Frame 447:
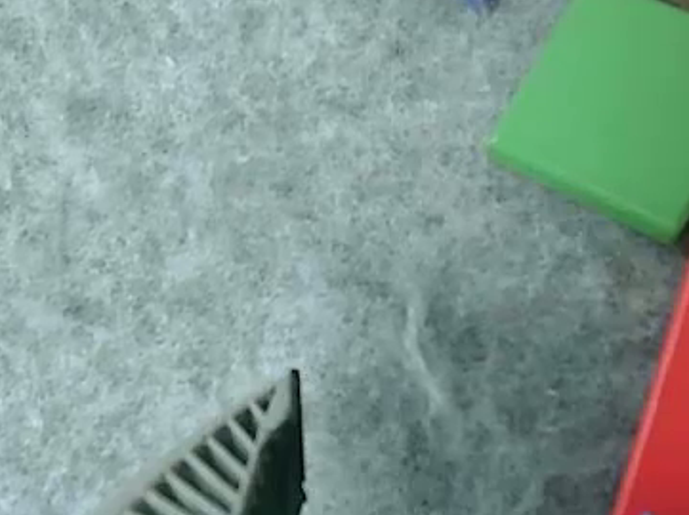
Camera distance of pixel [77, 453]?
Around 0.166 metres.

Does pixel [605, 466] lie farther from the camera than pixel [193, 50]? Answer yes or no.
no

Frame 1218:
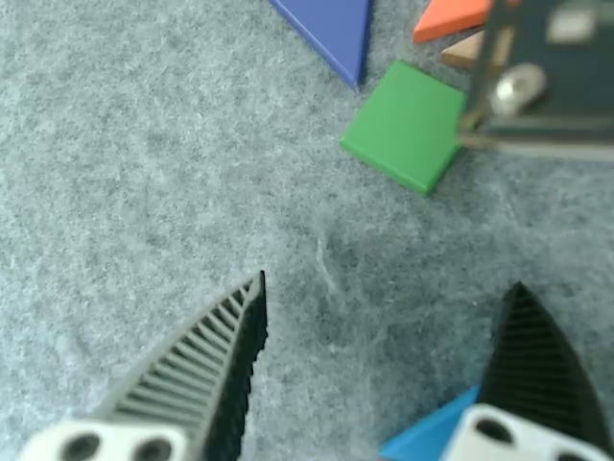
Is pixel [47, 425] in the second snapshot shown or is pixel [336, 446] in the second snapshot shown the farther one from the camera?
Pixel [47, 425] in the second snapshot shown, it's more distant.

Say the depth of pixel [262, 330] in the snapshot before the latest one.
The camera is 0.161 metres from pixel [262, 330] in the snapshot before the latest one.

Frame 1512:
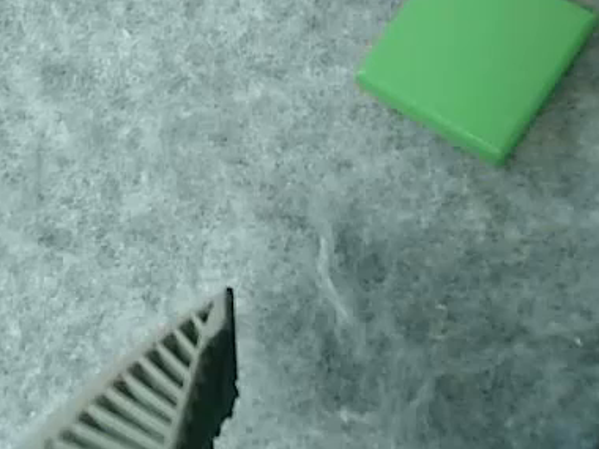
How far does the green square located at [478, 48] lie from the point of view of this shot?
I'd estimate 0.143 metres.

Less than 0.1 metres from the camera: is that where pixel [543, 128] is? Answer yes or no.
no

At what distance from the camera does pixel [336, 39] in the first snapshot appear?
I'd estimate 0.169 metres.

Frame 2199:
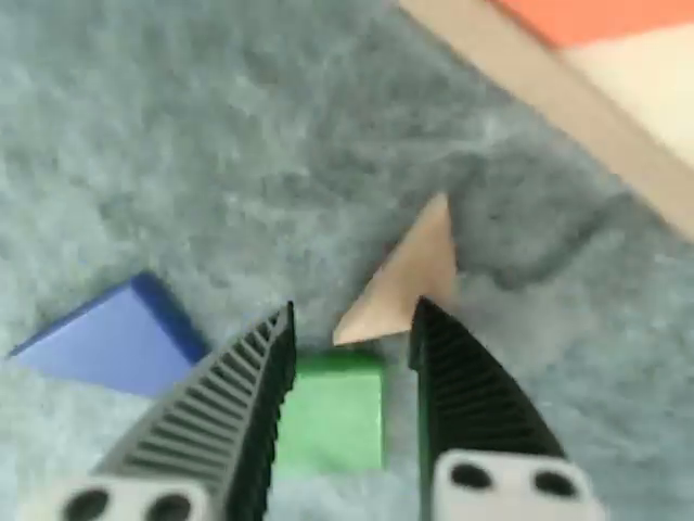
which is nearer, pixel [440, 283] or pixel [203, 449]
The nearer one is pixel [203, 449].

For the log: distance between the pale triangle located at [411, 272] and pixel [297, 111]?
About 0.047 metres apart.

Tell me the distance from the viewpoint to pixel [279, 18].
That's 0.105 metres.

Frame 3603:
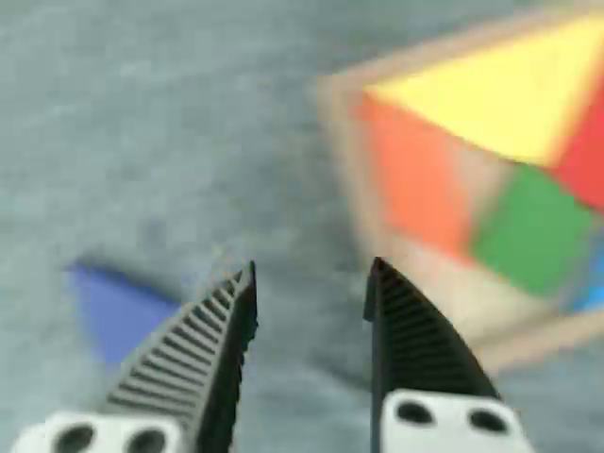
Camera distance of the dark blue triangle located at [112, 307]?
Roughly 0.151 metres from the viewpoint.

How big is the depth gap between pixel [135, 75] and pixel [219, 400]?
0.080 metres.

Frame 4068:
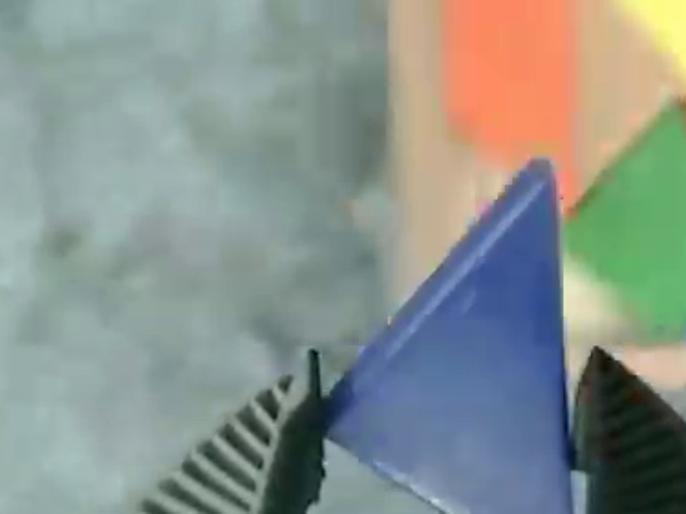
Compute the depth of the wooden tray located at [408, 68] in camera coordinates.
It's roughly 0.163 metres from the lens.

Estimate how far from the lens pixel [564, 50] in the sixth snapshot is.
Roughly 0.163 metres from the viewpoint.

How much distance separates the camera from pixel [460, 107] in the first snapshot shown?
I'd estimate 0.159 metres.

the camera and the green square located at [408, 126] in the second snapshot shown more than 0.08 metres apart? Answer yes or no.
yes

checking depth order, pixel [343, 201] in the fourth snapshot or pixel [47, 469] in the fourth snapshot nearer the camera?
Pixel [343, 201] in the fourth snapshot is nearer the lens.

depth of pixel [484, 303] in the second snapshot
0.137 metres or so.

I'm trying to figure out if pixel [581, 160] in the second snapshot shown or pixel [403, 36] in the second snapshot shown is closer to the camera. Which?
The nearer one is pixel [581, 160] in the second snapshot shown.

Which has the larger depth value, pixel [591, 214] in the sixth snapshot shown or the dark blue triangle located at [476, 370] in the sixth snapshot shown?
pixel [591, 214] in the sixth snapshot shown

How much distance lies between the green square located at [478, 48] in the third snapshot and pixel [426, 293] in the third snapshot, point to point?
About 0.051 metres apart.

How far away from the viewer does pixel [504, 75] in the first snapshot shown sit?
Close to 0.158 metres.

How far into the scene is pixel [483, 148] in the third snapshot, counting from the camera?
Estimated at 0.140 metres.

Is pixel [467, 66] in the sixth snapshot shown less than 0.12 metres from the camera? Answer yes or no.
no

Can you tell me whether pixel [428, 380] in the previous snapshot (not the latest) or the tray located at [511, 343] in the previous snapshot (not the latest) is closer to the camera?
That's pixel [428, 380] in the previous snapshot (not the latest).

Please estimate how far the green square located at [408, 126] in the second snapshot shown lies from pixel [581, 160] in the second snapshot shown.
Close to 0.055 metres.

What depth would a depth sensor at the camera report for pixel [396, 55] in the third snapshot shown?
Maybe 0.147 metres.

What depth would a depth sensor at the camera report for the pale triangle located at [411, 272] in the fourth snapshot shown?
It's 0.122 metres away.

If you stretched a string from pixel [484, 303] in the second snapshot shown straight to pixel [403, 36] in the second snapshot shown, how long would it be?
Somewhere around 0.099 metres.

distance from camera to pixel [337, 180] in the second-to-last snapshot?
It's about 0.161 metres away.

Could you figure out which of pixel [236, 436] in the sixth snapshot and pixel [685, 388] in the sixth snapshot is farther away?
It's pixel [685, 388] in the sixth snapshot.

